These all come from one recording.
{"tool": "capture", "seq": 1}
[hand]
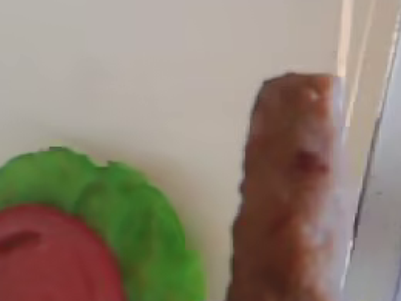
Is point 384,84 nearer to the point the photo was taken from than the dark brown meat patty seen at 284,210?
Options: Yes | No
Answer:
No
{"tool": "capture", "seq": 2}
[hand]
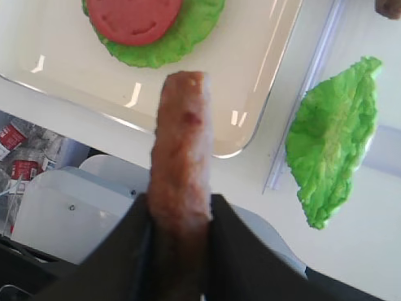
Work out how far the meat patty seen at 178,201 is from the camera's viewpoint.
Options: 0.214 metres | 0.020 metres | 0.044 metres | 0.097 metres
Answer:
0.097 metres
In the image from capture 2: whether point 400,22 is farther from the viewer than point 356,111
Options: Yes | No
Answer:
Yes
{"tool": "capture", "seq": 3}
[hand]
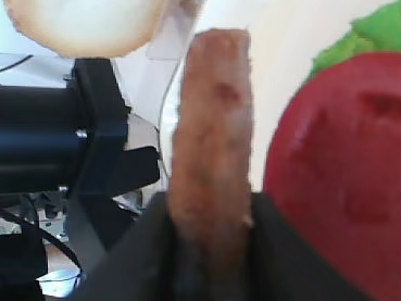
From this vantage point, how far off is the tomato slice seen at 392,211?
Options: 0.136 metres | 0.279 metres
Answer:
0.136 metres
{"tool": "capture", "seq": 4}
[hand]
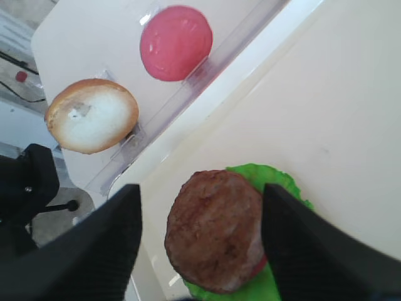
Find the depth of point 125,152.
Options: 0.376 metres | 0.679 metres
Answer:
0.376 metres
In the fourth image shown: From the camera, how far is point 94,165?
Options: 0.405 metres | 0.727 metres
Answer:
0.405 metres
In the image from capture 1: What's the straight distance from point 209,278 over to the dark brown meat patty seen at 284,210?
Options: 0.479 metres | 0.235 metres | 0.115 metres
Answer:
0.235 metres
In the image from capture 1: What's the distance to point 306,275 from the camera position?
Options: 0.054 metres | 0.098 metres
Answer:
0.098 metres
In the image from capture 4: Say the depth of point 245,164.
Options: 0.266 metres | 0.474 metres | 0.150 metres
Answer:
0.266 metres
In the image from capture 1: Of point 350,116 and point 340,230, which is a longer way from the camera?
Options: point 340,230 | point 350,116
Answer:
point 350,116
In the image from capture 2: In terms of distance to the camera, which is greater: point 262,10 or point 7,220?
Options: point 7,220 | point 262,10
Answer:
point 7,220
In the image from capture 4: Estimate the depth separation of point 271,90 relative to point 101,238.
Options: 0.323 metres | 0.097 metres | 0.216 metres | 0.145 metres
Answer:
0.216 metres
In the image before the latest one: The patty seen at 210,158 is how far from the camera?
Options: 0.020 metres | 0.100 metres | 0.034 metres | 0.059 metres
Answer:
0.100 metres
